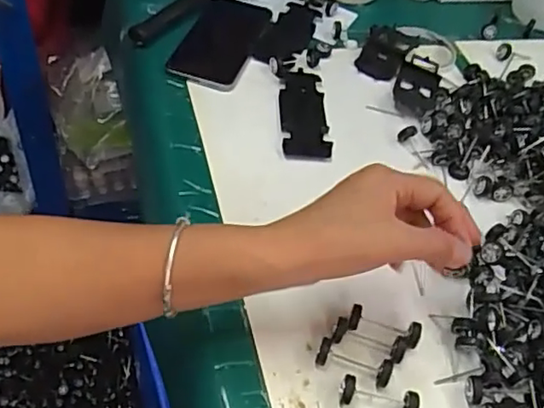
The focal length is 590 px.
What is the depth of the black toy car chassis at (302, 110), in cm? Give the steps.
Edges: (300, 69), (308, 161)
True span ≈ 9.2 cm
Span in the image = √((308 − 300)² + (161 − 69)²) = 92 px
Depth = focal length × true span ÷ span in the image = 590 × 9.2 ÷ 92 = 59.0 cm
